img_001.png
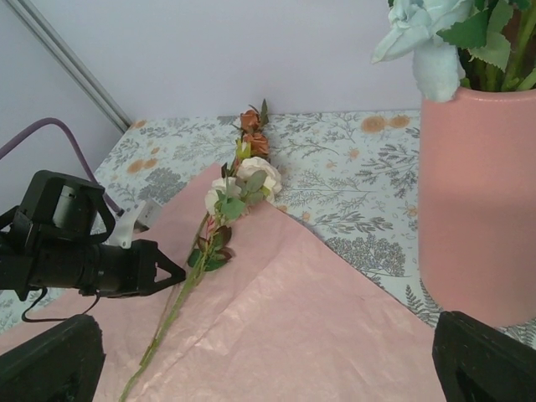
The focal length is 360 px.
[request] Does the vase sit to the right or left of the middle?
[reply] right
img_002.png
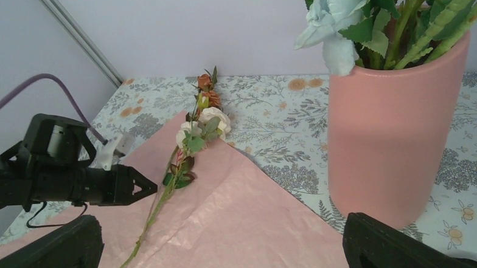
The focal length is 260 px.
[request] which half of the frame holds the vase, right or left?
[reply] right
